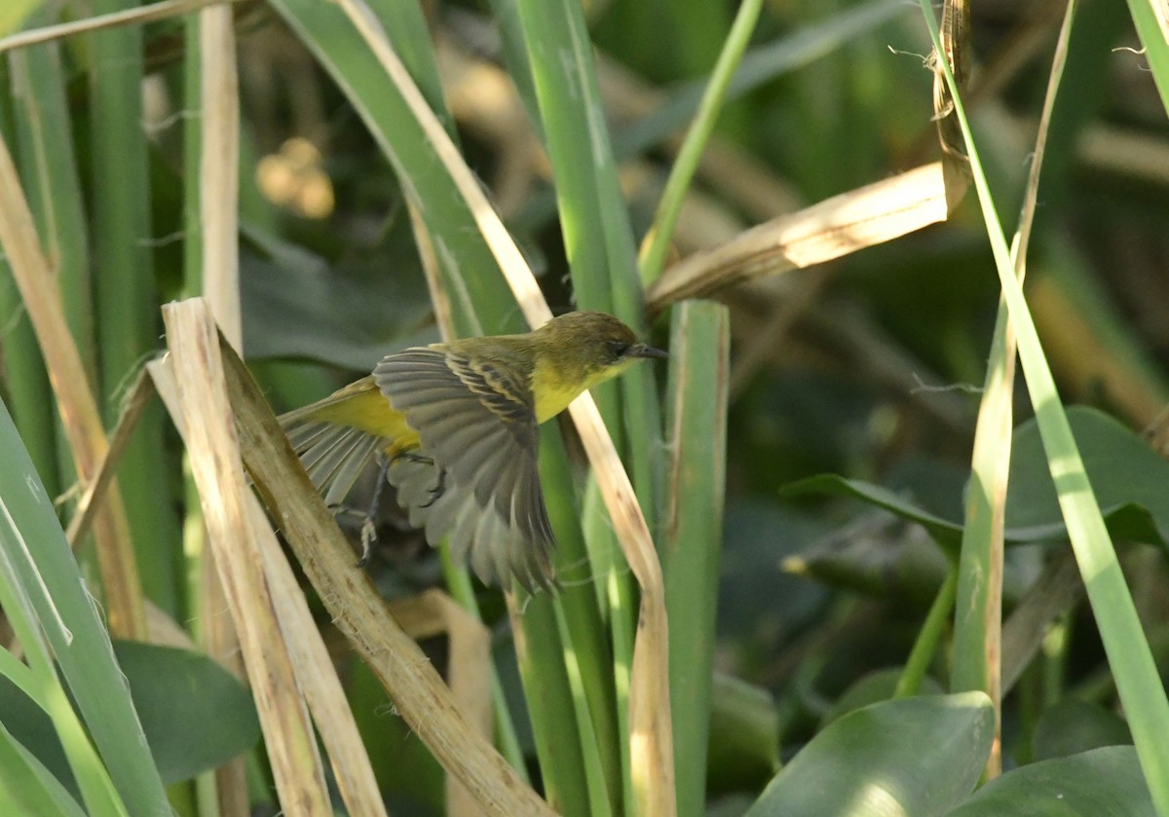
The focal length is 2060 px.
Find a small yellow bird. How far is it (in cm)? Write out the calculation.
Position in the image: (467, 435)
Endpoints: (322, 491), (662, 354)
Span in pixels = √((662 - 322)² + (491 - 354)²) = 367 px
True span ≈ 10.8 cm
Depth = focal length · true span / span in pixels = 2060 · 10.8 / 367 = 60.6 cm
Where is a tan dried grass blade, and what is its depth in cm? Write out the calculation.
Position in the image: (810, 235)
Endpoints: (647, 296), (943, 188)
Span in pixels = √((943 - 647)² + (296 - 188)²) = 315 px
True span ≈ 9.1 cm
Depth = focal length · true span / span in pixels = 2060 · 9.1 / 315 = 59.5 cm
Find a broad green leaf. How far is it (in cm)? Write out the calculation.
Position in the image: (187, 708)
Endpoints: (127, 642), (232, 758)
Span in pixels = √((232 - 127)² + (758 - 642)²) = 156 px
True span ≈ 4.3 cm
Depth = focal length · true span / span in pixels = 2060 · 4.3 / 156 = 56.8 cm
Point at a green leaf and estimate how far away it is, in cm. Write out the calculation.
Position in the image: (882, 501)
Endpoints: (785, 485), (961, 532)
Span in pixels = √((961 - 785)² + (532 - 485)²) = 182 px
True span ≈ 5.3 cm
Depth = focal length · true span / span in pixels = 2060 · 5.3 / 182 = 60.0 cm
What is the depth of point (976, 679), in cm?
57.4
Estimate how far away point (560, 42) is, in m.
0.60
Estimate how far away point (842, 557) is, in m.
0.73
